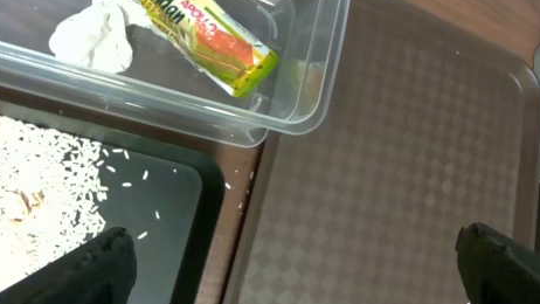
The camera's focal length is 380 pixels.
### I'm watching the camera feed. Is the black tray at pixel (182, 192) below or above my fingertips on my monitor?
above

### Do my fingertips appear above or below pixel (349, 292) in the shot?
above

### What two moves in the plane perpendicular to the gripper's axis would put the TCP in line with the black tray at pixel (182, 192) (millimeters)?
left: 84 mm and down: 109 mm

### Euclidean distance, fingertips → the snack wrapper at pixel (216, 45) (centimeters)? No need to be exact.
23 cm

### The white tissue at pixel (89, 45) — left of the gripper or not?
yes

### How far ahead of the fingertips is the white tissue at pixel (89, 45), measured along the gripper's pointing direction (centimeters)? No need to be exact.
17 cm

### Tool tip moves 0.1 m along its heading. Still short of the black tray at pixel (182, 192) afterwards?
yes

